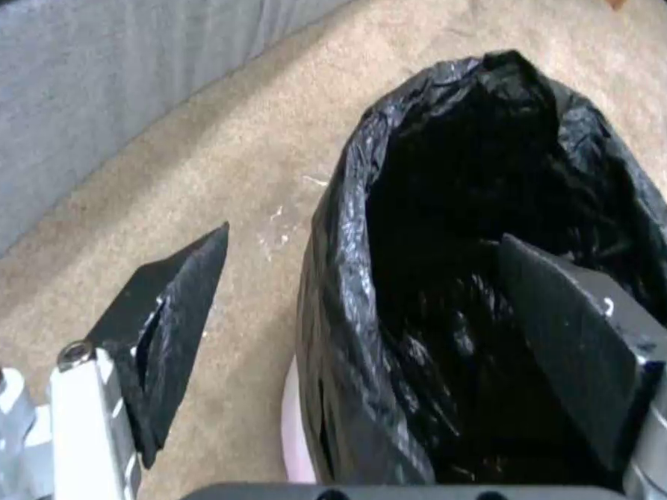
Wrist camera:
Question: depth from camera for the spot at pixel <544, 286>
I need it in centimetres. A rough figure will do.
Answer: Looks like 10 centimetres.

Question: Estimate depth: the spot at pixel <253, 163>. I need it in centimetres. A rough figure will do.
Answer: The camera is 49 centimetres from the spot at pixel <253, 163>.

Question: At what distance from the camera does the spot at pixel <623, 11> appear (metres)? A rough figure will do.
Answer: 1.09 metres or so.

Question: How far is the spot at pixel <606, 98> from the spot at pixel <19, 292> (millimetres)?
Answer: It's about 1136 millimetres.

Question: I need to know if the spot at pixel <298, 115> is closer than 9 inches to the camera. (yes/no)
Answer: no

